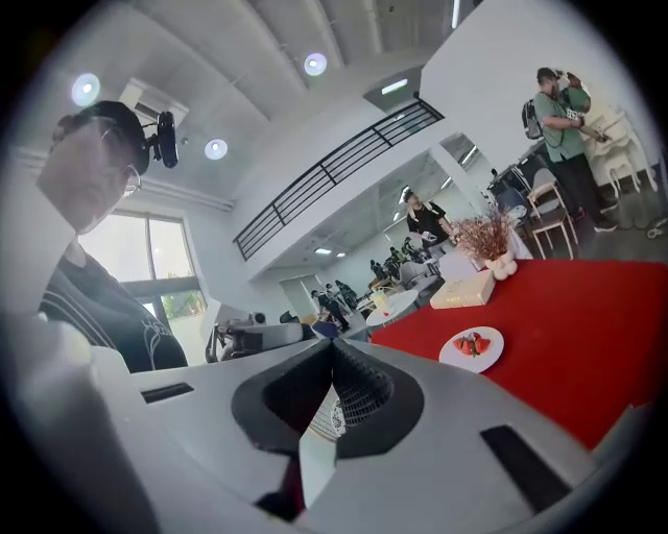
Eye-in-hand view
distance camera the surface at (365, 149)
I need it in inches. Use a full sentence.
The surface at (365, 149) lies at roughly 115in from the camera.
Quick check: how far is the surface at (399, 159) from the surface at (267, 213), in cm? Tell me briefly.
Straight-line distance, the surface at (399, 159) to the surface at (267, 213): 315cm.
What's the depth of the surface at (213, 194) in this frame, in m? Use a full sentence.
Seen from the camera, the surface at (213, 194) lies at a depth of 3.55m.
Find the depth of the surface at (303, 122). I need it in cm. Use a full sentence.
The distance between the lens and the surface at (303, 122) is 309cm.
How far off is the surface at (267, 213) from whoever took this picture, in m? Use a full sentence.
The range from the camera to the surface at (267, 213) is 3.56m.
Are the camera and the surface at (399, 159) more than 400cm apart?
Nope
